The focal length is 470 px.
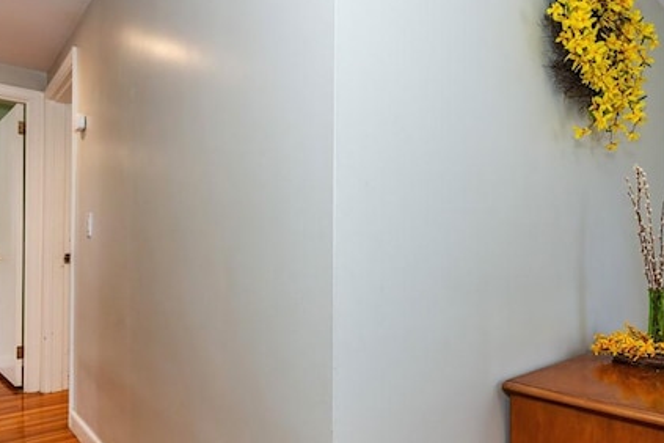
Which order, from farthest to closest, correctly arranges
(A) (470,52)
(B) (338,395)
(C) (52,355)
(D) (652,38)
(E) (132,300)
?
1. (C) (52,355)
2. (E) (132,300)
3. (D) (652,38)
4. (A) (470,52)
5. (B) (338,395)

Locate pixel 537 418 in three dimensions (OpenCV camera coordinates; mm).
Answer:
(551, 528, 1179)

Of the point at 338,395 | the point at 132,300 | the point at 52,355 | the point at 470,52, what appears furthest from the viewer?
the point at 52,355

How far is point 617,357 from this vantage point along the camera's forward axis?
1.41m

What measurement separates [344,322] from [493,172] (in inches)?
25.0

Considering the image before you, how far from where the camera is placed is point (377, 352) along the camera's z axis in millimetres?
974

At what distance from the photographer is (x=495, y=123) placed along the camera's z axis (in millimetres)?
1280

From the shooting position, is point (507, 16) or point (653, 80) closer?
point (507, 16)

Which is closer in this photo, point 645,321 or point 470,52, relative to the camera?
point 470,52

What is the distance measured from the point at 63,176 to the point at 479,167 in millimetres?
3325

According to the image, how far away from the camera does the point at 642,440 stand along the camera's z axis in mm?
988

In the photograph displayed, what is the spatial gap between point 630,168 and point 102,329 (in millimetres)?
2438

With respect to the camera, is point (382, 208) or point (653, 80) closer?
point (382, 208)

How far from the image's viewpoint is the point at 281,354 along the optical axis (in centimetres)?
105

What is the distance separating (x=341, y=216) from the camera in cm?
94

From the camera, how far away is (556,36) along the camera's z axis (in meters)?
1.48

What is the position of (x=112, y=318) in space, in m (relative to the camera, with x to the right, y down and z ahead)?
(-0.91, 0.41, 2.11)

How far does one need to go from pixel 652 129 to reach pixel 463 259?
1680mm

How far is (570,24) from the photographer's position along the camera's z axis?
54.1 inches

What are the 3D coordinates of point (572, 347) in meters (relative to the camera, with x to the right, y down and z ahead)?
(0.83, 0.44, 1.52)

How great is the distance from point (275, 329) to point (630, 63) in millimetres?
1443

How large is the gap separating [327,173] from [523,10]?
0.90 m

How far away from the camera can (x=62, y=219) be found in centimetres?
362
